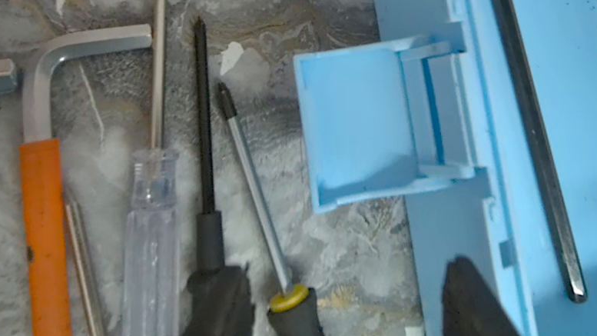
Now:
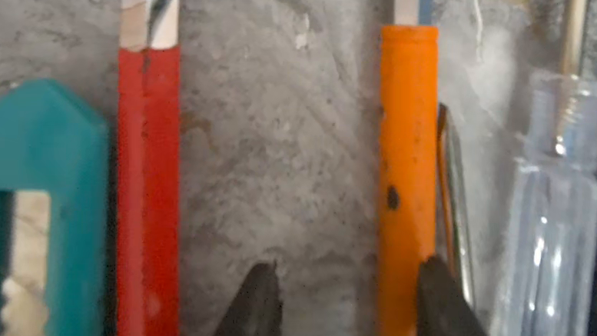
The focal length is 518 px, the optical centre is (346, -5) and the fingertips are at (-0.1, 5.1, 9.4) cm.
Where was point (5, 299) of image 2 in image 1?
out of view
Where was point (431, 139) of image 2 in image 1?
[55, 210]
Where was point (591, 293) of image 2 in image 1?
[187, 283]
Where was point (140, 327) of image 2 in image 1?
out of view
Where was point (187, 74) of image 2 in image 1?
out of view
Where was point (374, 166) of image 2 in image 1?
[25, 237]
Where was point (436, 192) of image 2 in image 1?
[61, 243]
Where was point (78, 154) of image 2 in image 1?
out of view
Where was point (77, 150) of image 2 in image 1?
out of view
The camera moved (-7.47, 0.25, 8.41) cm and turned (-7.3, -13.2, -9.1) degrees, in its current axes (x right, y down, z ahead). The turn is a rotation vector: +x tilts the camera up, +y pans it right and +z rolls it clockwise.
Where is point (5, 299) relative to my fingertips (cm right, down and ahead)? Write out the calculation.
In image 1: out of view, so can't triangulate
Depth ≈ 8.9 cm
Right of the camera ≈ -5.9 cm
Down from the camera ≈ 4.9 cm
From the fingertips = (right, down, depth) − fingertips = (-5.9, 4.9, 8.9) − (-0.1, 5.1, 9.4) = (-5.8, -0.2, -0.5) cm
Between the fingers? no
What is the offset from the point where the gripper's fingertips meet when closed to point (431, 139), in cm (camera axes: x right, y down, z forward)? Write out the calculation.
In image 1: (55, 210)
Lens distortion: small
Without the rotation = (55, 210) rotated by (7.3, 13.2, 9.1) degrees = (183, 87)
Shift in x = 183 − 431 = -248 px
Pixels from centre = 183 − 346 = -163 px
Depth = (focal length × move right − pixels from centre × move ahead) ÷ shift = (518 × (-7.47) − (-163) × 8.41) ÷ (-248) = (-3869.46 − (-1370.83)) ÷ (-248) = -2498.63 ÷ (-248) = 10.1 cm
Right of the camera ≈ 1.7 cm
Down from the camera ≈ 2.6 cm
From the fingertips = (right, down, depth) − fingertips = (1.7, 2.6, 10.1) − (-0.1, 5.1, 9.4) = (1.8, -2.5, 0.7) cm
Between the fingers? no
